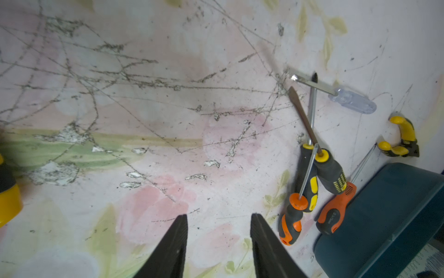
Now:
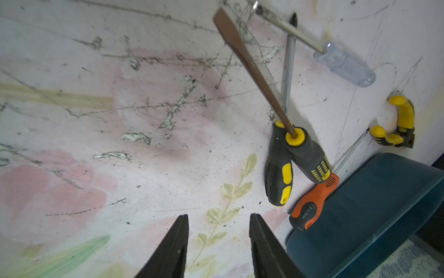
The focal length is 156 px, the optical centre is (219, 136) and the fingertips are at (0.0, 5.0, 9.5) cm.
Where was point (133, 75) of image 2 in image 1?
[215, 124]
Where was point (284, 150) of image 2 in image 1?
[311, 166]
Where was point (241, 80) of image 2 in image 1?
[278, 119]
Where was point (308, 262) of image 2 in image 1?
[335, 263]
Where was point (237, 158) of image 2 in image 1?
[275, 174]
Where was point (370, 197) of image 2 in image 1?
[386, 202]
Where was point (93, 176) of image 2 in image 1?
[182, 192]
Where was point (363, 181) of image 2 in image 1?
[378, 188]
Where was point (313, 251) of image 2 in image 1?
[341, 253]
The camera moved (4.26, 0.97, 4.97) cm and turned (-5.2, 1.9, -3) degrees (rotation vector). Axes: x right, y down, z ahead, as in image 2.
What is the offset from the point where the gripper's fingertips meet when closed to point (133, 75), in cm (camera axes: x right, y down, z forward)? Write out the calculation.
In image 1: (215, 124)
Lens distortion: small
Corrected for the turn = (215, 124) rotated by (5.2, -1.9, 3) degrees = (211, 109)
Disparity in x = 211 - 133 = 78 px
Pixels from centre = 211 - 219 = -8 px
Depth = (focal length * move right - pixels from centre * move ahead) / disparity = (156 * 4.26 - (-8) * 4.97) / 78 = (664.56 - (-39.76)) / 78 = 704.32 / 78 = 9.0 cm
Right of the camera: about -5.0 cm
Down from the camera: about -3.3 cm
Offset = (right, down, depth) - fingertips = (-5.0, -3.3, 9.0) - (0.0, 5.0, 9.5) = (-5.0, -8.3, -0.5) cm
Between the fingers? no
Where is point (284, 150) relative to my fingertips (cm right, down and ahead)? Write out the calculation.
In image 1: (311, 166)
Lens distortion: small
Corrected for the turn = (311, 166) rotated by (5.2, -1.9, 3) degrees = (302, 156)
Disparity in x = 302 - 284 = 18 px
Pixels from centre = 302 - 219 = 83 px
Depth = (focal length * move right - pixels from centre * move ahead) / disparity = (156 * 4.26 - 83 * 4.97) / 18 = (664.56 - 412.51) / 18 = 252.05 / 18 = 14.0 cm
Right of the camera = (x - centre x) * depth / focal length = (284 - 219) * 14.0 / 156 = 5.8 cm
Down from the camera = (y - centre y) * depth / focal length = (150 - 136) * 14.0 / 156 = 1.3 cm
Offset = (right, down, depth) - fingertips = (5.8, 1.3, 14.0) - (0.0, 5.0, 9.5) = (5.8, -3.7, 4.5) cm
Between the fingers? no
